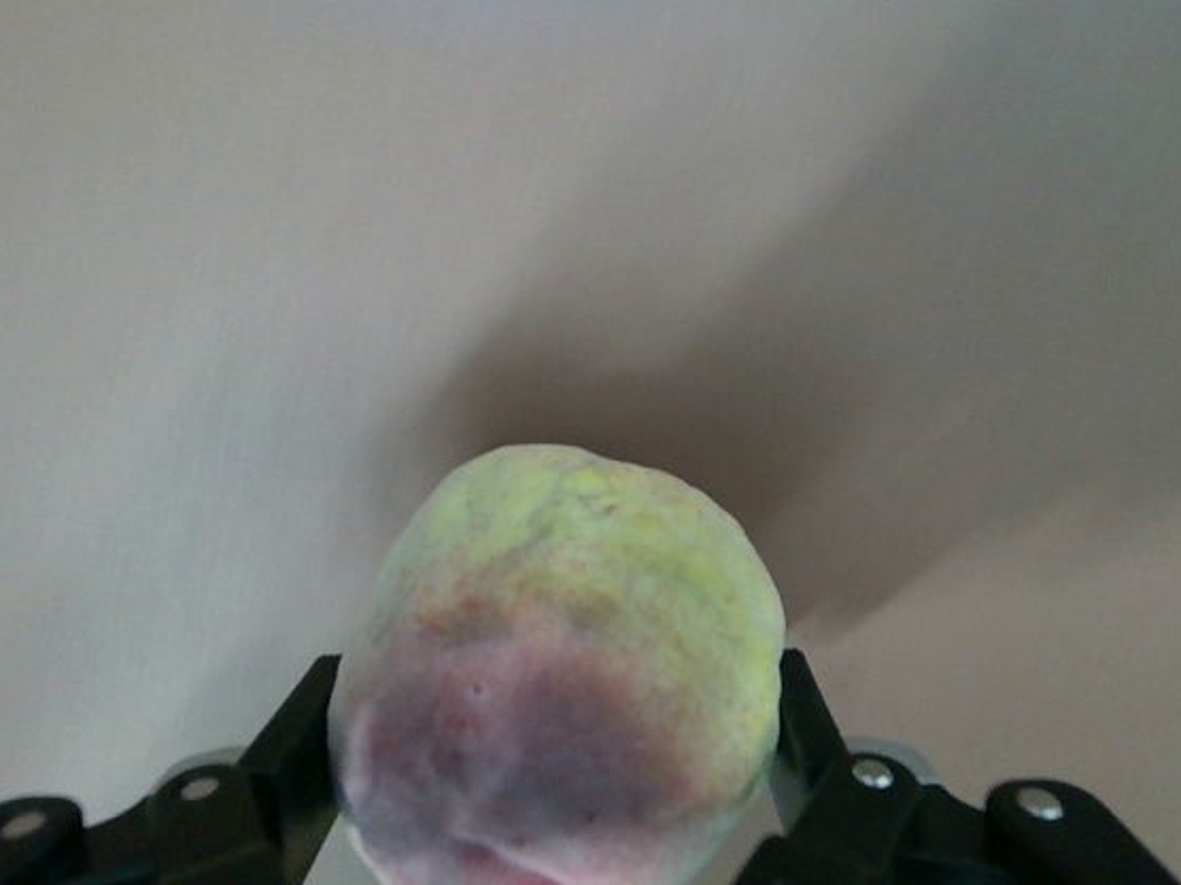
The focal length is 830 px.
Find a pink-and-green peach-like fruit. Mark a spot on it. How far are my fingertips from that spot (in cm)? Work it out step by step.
Where the fingertips would meet: at (560, 678), depth ≈ 16.4 cm
Pink-and-green peach-like fruit: at (555, 703), depth ≈ 11.4 cm
Forward = object depth − fingertip depth = 11.4 − 16.4 = -5.0 cm
Right of the fingertips ≈ 0.3 cm
Down from the fingertips ≈ -1.5 cm
Straight-line distance = √(forward² + right² + down²) = √((-5.0)² + 0.3² + (-1.5)²) = 5.2 cm
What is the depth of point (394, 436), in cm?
16.6
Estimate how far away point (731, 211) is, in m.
0.153
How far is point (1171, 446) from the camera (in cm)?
16.0
